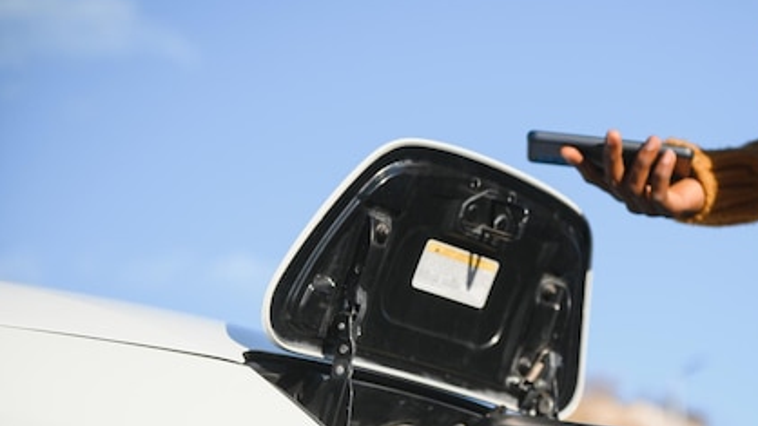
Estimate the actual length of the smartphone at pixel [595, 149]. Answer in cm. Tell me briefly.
Measured along its longest side, the smartphone at pixel [595, 149] is about 14.5 cm.

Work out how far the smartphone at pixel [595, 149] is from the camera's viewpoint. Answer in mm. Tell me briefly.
From where the picture was taken, the smartphone at pixel [595, 149] is about 1477 mm away.

